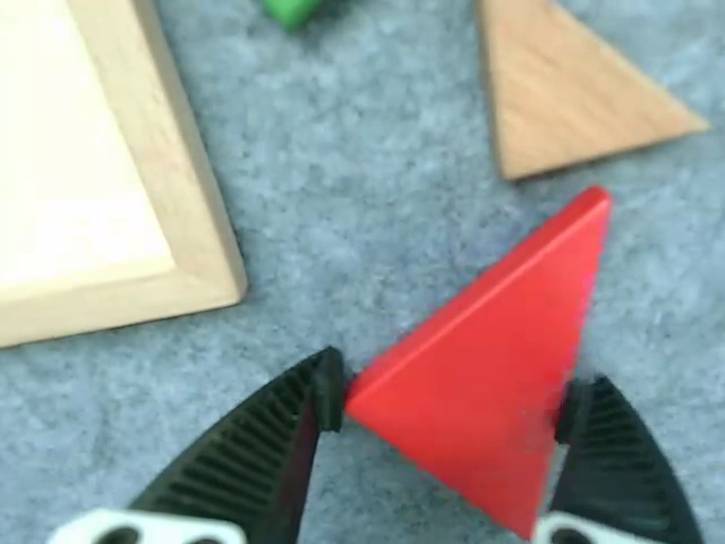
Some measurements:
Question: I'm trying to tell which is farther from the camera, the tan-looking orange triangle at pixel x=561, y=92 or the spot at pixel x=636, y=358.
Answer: spot at pixel x=636, y=358

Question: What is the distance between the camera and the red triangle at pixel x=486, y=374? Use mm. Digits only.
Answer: 109

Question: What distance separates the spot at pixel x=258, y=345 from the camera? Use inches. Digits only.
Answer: 4.5

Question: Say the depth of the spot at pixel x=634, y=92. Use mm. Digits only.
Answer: 82

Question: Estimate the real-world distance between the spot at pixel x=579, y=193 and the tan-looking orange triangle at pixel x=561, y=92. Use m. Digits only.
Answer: 0.025

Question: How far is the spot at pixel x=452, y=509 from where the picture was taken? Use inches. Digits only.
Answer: 5.7

